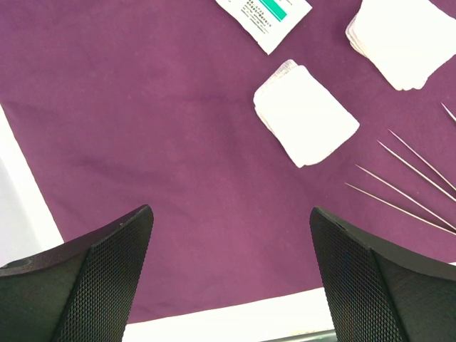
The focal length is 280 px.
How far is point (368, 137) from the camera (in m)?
0.228
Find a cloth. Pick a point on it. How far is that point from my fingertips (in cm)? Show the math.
Where the fingertips would meet: pixel (230, 211), depth ≈ 14.9 cm
Cloth: pixel (157, 142), depth ≈ 23.1 cm
Forward = object depth − fingertip depth = 23.1 − 14.9 = 8.2 cm
Right of the fingertips ≈ -6.2 cm
Down from the fingertips ≈ -4.5 cm
Straight-line distance = √(forward² + right² + down²) = √(8.2² + (-6.2)² + (-4.5)²) = 11.2 cm
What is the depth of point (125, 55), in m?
0.227
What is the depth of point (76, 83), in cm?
22.8
